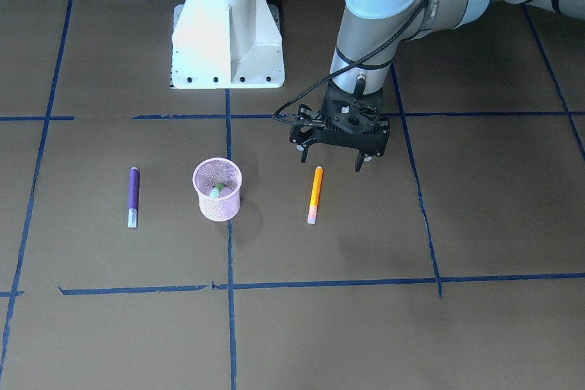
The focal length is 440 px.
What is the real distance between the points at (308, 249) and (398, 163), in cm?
29.2
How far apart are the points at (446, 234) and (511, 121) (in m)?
0.35
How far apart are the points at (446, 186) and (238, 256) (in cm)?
47.4
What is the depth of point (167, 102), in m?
1.01
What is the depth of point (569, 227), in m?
0.92
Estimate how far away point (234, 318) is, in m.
0.81
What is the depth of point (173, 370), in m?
0.77
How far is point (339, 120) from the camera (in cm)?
56.6
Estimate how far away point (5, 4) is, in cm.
111.1
